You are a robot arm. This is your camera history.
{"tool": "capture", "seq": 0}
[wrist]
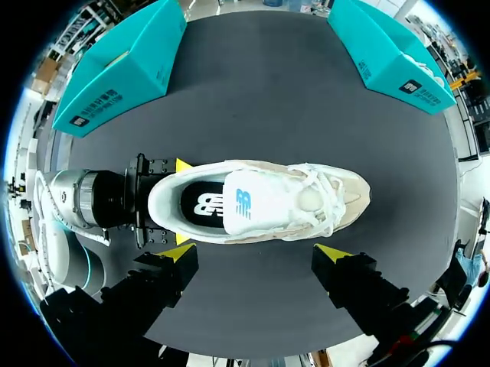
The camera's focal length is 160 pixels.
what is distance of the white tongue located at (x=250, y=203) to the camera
14.4 cm
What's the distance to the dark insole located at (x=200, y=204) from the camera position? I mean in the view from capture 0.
20.2 cm
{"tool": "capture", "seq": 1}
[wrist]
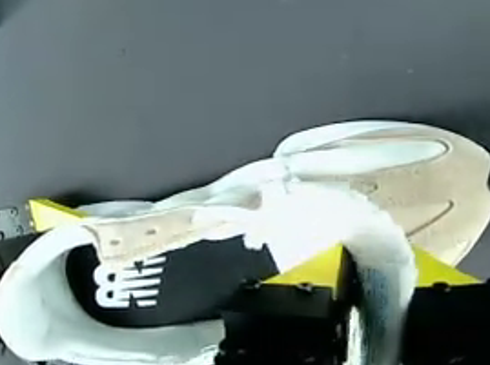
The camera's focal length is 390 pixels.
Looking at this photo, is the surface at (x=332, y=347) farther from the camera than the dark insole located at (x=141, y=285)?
no
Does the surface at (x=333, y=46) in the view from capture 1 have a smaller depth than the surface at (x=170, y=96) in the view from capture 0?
yes
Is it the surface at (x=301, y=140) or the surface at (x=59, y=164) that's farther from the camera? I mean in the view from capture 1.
the surface at (x=59, y=164)
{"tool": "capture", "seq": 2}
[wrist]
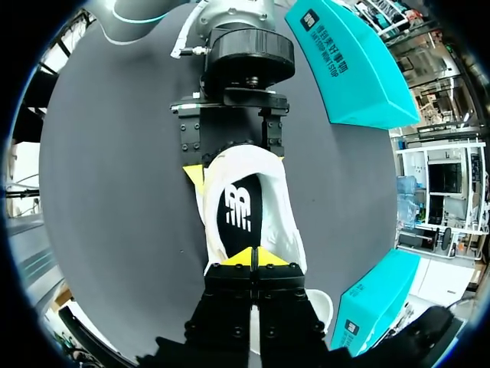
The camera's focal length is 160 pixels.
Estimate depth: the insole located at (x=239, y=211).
18.4 cm
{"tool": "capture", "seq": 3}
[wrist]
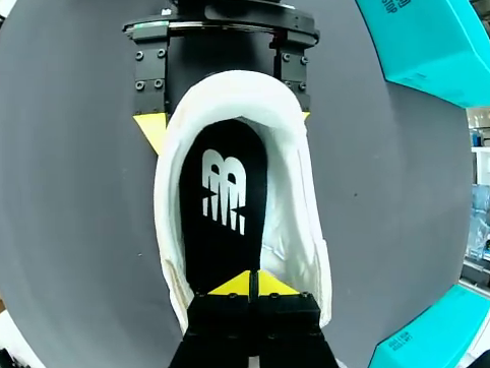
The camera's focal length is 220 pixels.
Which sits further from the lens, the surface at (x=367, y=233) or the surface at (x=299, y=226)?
the surface at (x=367, y=233)
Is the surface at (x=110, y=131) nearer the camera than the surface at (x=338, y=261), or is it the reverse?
the surface at (x=110, y=131)
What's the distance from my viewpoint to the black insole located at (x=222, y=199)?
14.3 cm
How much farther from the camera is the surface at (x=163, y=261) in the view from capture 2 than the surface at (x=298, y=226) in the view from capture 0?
3.9 cm
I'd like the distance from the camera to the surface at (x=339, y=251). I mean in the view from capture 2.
29.9 cm
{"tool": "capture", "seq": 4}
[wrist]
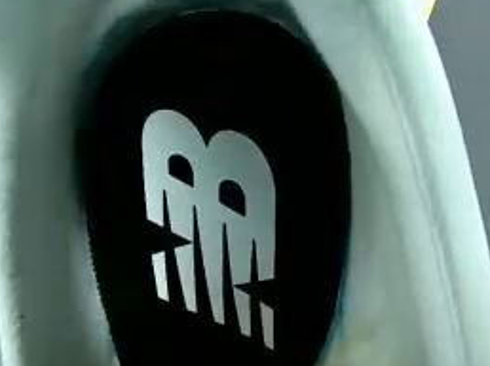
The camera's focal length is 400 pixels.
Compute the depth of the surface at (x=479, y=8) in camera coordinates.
11.8 cm
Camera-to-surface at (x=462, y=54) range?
11.9 cm
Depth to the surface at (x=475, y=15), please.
11.8 cm
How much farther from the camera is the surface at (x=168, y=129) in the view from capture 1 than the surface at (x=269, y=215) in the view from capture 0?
10.0 cm
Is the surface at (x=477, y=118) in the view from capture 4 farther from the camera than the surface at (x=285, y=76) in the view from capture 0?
no
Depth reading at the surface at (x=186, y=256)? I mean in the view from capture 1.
22.0 cm
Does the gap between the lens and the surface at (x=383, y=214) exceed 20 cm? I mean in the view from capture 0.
yes
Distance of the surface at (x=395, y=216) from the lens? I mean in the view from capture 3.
22.2 cm
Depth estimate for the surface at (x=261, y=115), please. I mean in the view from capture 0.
24.5 cm
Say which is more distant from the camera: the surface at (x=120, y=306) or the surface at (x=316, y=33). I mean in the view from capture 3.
the surface at (x=120, y=306)
